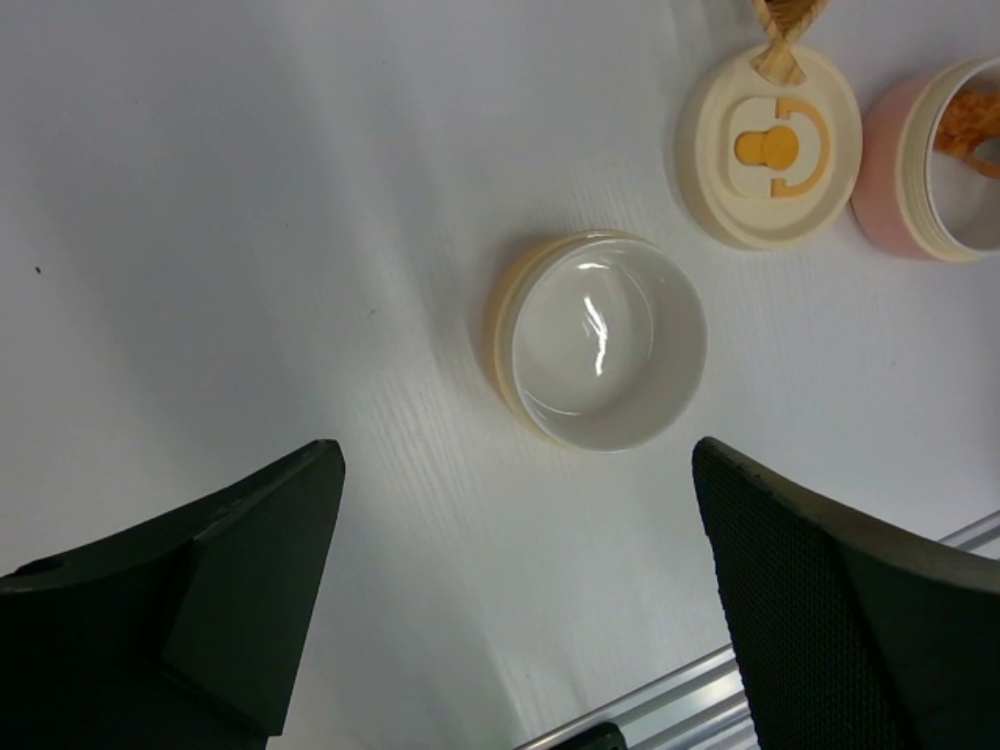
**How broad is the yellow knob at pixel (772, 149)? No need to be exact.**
2 cm.

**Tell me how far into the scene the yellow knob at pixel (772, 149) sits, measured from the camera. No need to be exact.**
35 cm.

